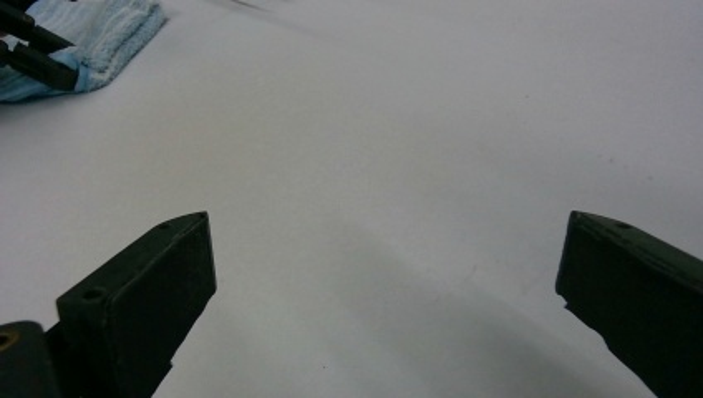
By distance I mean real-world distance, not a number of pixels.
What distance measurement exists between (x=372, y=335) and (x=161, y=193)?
0.147 meters

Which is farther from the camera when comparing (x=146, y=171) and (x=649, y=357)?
(x=146, y=171)

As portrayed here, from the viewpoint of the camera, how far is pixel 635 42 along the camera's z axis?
201mm

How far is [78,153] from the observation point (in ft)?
0.818

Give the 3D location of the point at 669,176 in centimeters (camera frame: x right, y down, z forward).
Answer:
(13.1, -1.0, 14.7)

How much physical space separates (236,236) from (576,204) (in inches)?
5.99

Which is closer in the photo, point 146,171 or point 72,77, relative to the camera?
point 146,171

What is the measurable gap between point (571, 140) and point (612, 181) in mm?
28

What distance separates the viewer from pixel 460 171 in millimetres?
171

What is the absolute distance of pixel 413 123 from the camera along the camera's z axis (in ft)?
0.650

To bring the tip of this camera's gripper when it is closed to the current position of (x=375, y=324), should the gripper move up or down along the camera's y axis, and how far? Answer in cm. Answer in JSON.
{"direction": "down", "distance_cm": 3.8}

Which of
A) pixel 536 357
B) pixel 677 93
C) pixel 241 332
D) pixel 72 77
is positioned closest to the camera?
pixel 536 357

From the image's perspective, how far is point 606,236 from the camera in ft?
0.251

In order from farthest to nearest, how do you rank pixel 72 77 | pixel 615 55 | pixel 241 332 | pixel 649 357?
pixel 72 77, pixel 615 55, pixel 241 332, pixel 649 357

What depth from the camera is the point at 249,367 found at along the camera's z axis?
134 mm

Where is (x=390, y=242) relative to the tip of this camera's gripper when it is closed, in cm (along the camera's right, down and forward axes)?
(0.8, 1.0, 4.3)

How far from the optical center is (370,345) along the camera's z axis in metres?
0.131

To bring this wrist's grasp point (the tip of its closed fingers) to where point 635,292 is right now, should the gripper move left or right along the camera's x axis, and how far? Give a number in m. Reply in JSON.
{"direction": "right", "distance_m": 0.048}

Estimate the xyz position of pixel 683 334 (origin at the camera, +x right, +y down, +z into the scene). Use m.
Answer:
(0.058, 0.024, 0.063)

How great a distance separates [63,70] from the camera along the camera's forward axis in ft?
0.934

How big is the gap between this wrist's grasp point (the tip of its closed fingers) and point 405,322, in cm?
4.4

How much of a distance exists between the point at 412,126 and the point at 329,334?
0.117 meters

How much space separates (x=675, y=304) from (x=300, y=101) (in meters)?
0.208

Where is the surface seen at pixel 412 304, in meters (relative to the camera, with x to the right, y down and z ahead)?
(0.024, 0.040, 0.137)

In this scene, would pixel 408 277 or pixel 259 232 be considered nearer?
pixel 408 277

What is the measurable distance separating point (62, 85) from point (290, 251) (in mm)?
270

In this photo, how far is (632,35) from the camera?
20.5 centimetres
